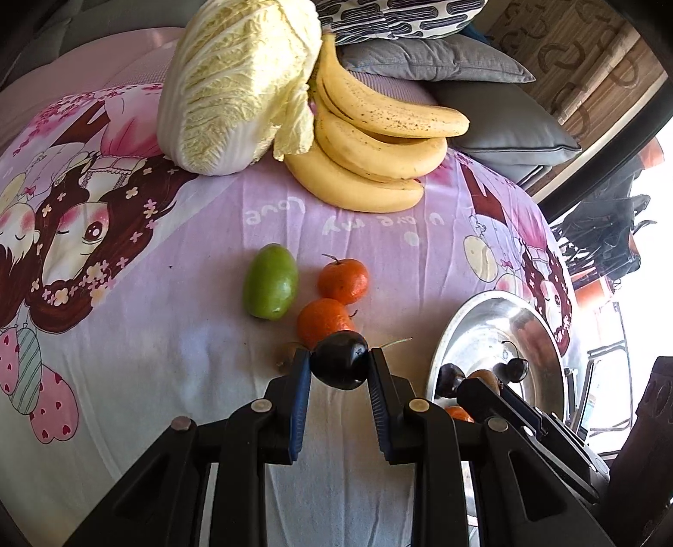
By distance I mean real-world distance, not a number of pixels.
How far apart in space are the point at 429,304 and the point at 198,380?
0.639 ft

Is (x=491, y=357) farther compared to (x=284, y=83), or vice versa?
(x=491, y=357)

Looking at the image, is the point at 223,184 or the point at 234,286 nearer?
the point at 234,286

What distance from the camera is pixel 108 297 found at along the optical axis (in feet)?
0.458

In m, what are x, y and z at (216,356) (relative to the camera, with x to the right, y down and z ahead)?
(-0.079, 0.053, 0.153)

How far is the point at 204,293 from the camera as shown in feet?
0.550

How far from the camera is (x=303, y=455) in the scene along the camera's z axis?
0.141 m

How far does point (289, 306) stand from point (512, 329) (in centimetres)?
24.0

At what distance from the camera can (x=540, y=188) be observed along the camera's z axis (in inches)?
21.61

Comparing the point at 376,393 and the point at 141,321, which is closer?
the point at 376,393

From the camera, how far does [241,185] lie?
21.4 cm

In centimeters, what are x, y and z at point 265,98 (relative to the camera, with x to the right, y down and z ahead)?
(-4.5, -11.3, 13.8)

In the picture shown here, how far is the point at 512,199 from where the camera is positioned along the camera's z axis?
1.295ft

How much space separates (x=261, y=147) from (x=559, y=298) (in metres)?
0.465

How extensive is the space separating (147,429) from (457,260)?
309mm

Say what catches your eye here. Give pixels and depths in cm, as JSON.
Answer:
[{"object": "green fruit", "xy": [271, 281], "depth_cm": 15.9}, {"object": "napa cabbage", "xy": [238, 83], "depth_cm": 12.0}, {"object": "steel bowl", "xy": [548, 333], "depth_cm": 23.2}, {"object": "pink cartoon cloth", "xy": [121, 337], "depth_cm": 13.3}, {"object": "dark plum", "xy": [340, 364], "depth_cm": 10.9}]

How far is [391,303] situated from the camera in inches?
8.44

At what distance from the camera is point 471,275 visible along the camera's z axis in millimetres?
255
